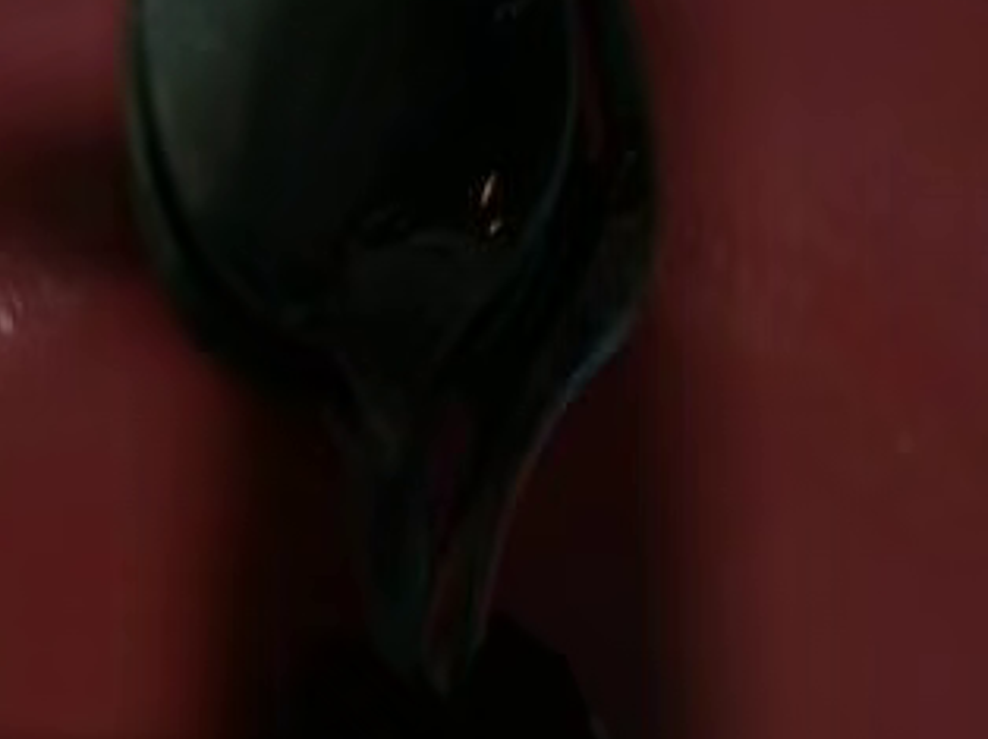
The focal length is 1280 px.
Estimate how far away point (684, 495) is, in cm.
11.2
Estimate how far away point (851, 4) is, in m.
0.110
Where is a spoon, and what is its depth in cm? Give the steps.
Pixel: (331, 45)
Edges: (146, 218), (646, 218)
Size in pixels = 646 - 146 = 500 px
Physical size ≈ 3.9 cm
Distance = focal length × physical size / size in pixels = 1280 × 3.9 / 500 = 10.0 cm
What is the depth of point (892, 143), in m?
0.110
